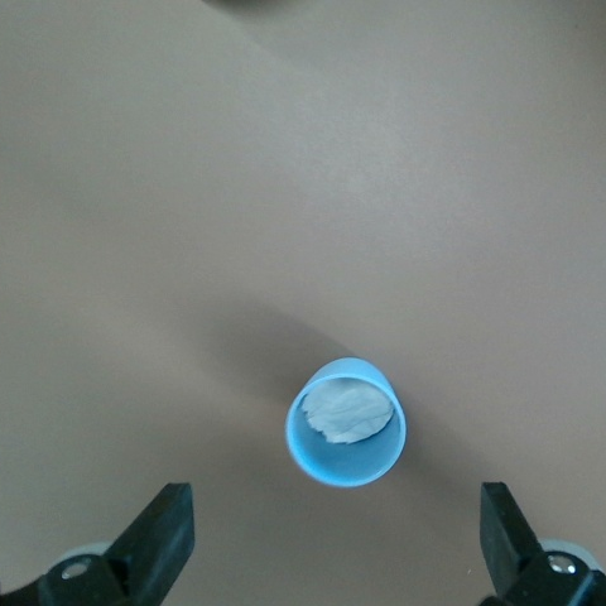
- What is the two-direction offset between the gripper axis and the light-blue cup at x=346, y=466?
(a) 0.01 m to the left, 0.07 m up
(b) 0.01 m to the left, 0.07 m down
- b
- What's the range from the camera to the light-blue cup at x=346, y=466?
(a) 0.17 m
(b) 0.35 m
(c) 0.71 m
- b
